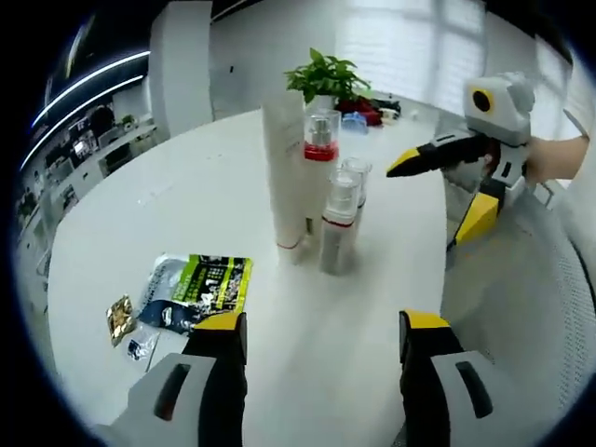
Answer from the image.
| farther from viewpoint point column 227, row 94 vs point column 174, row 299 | point column 227, row 94 |
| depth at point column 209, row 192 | 0.351 m |
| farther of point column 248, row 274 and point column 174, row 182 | point column 174, row 182 |
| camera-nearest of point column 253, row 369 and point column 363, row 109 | point column 253, row 369 |
